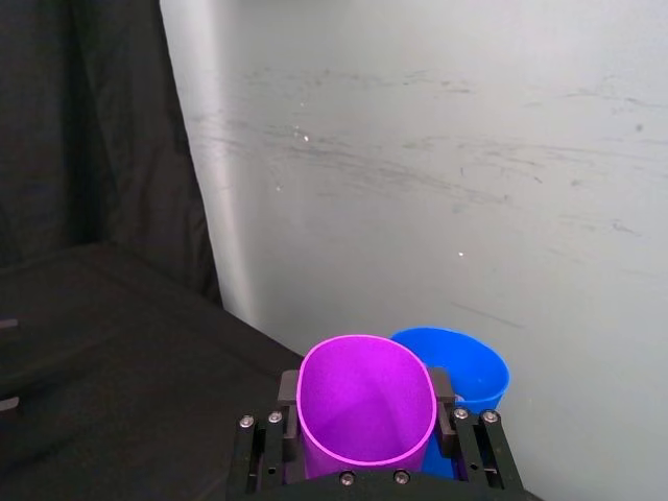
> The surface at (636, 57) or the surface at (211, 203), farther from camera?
In terms of distance to the camera, between the surface at (636, 57) and the surface at (211, 203) the larger belongs to the surface at (211, 203).
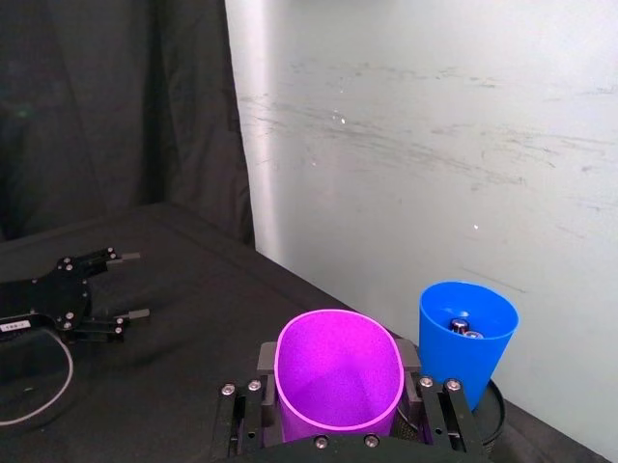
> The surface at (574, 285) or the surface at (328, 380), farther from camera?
In terms of distance to the camera, between the surface at (574, 285) and the surface at (328, 380) the larger belongs to the surface at (574, 285).
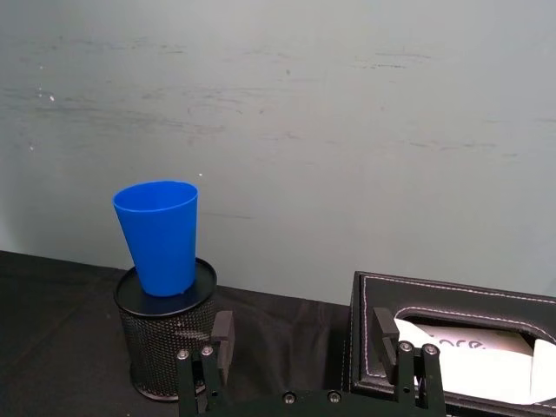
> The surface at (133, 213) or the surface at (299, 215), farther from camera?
In terms of distance to the camera, between the surface at (133, 213) and the surface at (299, 215) the larger belongs to the surface at (299, 215).
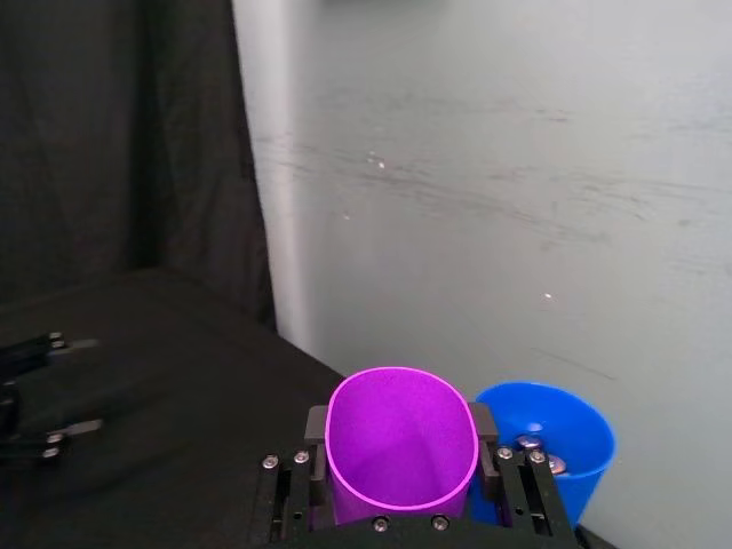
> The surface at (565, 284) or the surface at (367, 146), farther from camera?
In terms of distance to the camera, between the surface at (565, 284) and the surface at (367, 146) the larger belongs to the surface at (367, 146).
